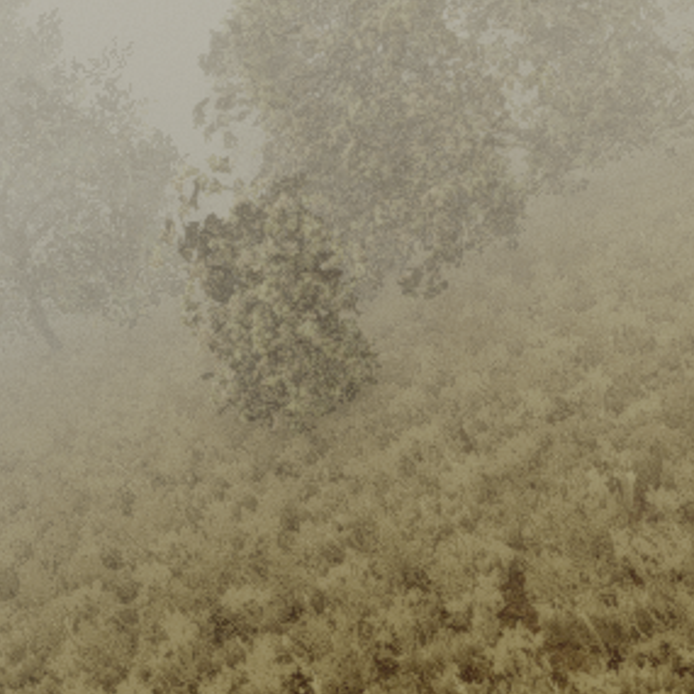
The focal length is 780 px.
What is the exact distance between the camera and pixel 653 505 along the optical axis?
7778mm

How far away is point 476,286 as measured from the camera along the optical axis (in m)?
15.0

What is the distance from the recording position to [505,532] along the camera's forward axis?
7.80 metres

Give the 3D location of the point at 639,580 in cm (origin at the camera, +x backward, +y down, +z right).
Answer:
(-688, 198, 236)

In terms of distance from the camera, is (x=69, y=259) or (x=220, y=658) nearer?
(x=220, y=658)

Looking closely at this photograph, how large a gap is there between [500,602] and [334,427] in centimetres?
416

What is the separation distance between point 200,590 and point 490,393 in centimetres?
413

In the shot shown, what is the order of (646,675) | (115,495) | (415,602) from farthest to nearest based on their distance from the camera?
1. (115,495)
2. (415,602)
3. (646,675)

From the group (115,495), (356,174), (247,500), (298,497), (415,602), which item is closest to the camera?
(415,602)

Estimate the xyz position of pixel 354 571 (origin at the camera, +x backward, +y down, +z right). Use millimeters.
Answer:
(-7354, 2146, 31)

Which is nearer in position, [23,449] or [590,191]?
[23,449]

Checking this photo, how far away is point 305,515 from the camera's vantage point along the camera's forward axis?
9537 mm

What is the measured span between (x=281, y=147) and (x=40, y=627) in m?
10.8

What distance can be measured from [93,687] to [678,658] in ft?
17.5

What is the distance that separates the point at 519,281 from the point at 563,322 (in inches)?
118

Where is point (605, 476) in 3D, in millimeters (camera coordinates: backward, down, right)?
(-7708, 1244, 2320)

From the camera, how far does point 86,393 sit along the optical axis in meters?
18.3

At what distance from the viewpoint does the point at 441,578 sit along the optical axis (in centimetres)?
712

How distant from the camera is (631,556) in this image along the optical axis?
641 centimetres

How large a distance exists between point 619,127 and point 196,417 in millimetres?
9867

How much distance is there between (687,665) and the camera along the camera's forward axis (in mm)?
5670

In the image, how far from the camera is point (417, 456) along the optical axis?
973 centimetres

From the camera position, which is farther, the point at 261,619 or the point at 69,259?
the point at 69,259
